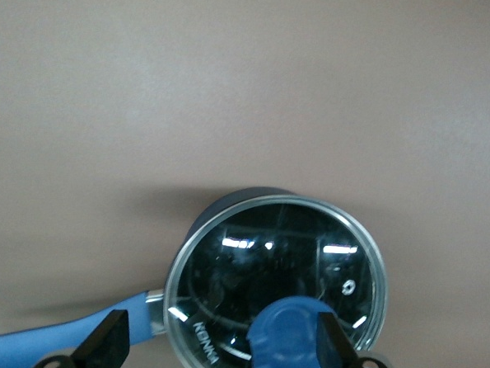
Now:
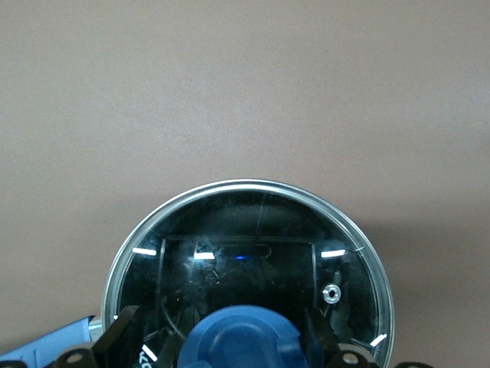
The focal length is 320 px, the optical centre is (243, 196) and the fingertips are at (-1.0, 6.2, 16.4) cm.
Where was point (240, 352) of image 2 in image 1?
[289, 325]
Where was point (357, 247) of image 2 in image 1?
[364, 248]
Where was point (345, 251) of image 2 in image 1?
[350, 249]
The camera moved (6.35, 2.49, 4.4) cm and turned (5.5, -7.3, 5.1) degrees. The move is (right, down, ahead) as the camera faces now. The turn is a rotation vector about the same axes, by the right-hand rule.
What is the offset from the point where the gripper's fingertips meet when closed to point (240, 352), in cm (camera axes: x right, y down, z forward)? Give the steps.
Match in image 1: (289, 325)
Lens distortion: small
Corrected for the turn = (289, 325) rotated by (-5.5, 7.3, -5.1) degrees = (348, 360)
Shift in x = 348 - 240 = 108 px
Pixels from centre = 348 - 243 = 105 px
Depth = (focal length × move right - pixels from centre × move ahead) / shift = (320 × 6.35 - 105 × 4.4) / 108 = (2032 - 462) / 108 = 1570 / 108 = 14.5 cm
Right of the camera = (x - centre x) × depth / focal length = (240 - 243) × 14.5 / 320 = -0.1 cm
Down from the camera = (y - centre y) × depth / focal length = (352 - 196) × 14.5 / 320 = 7.1 cm
From the fingertips = (right, down, depth) - fingertips = (-0.1, 7.1, 14.5) - (-1.0, 6.2, 16.4) = (0.9, 0.9, -1.9) cm
Would closing now pinch that exact spot? yes
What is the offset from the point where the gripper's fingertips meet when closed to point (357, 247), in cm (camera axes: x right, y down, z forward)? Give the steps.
Match in image 1: (364, 248)
Lens distortion: small
Corrected for the turn = (364, 248) rotated by (-5.5, 7.3, -5.1) degrees = (422, 270)
Shift in x = 422 - 357 = 65 px
Pixels from centre = 422 - 243 = 179 px
Depth = (focal length × move right - pixels from centre × move ahead) / shift = (320 × 6.35 - 179 × 4.4) / 65 = (2032 - 787.6) / 65 = 1244.4 / 65 = 19.1 cm
Right of the camera = (x - centre x) × depth / focal length = (357 - 243) × 19.1 / 320 = 6.8 cm
Down from the camera = (y - centre y) × depth / focal length = (247 - 196) × 19.1 / 320 = 3.0 cm
From the fingertips = (right, down, depth) - fingertips = (6.8, 3.0, 19.1) - (-1.0, 6.2, 16.4) = (7.8, -3.2, 2.7) cm
Would closing now pinch that exact spot? no
